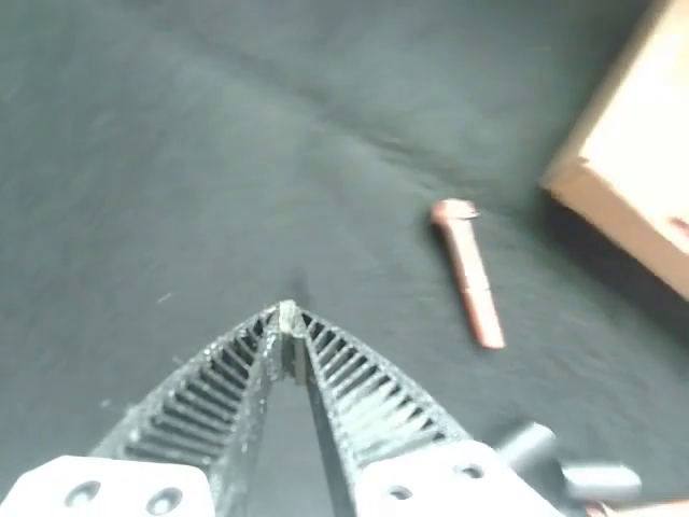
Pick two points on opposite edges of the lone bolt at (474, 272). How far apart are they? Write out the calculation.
True size ≈ 7.7 cm
Opposite edges: (448, 200), (502, 347)
Size in the image = √((502 - 448)² + (347 - 200)²) = 157 px
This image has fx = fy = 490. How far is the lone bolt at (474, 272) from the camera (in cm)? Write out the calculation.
Distance from the camera = focal length · true size / size in the image = 490 · 7.7 / 157 = 24.0 cm
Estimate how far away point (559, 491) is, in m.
0.236
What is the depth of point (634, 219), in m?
0.235
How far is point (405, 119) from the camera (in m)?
0.246
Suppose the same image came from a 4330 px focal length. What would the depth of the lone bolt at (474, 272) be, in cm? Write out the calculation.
Distance from the camera = focal length · true size / size in the image = 4330 · 7.7 / 157 = 212.4 cm
